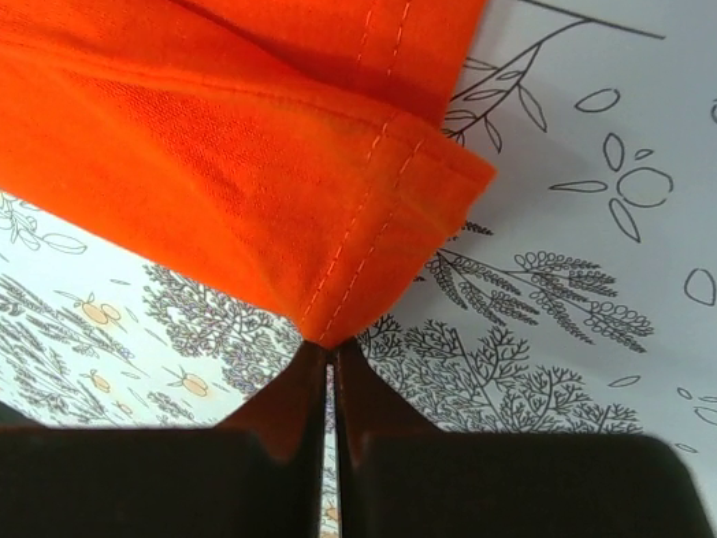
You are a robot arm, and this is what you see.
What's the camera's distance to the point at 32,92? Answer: roughly 5.2 in
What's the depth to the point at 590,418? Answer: roughly 5.4 in
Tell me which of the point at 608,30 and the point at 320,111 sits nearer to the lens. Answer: the point at 608,30
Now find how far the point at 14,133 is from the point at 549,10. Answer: roughly 5.5 in
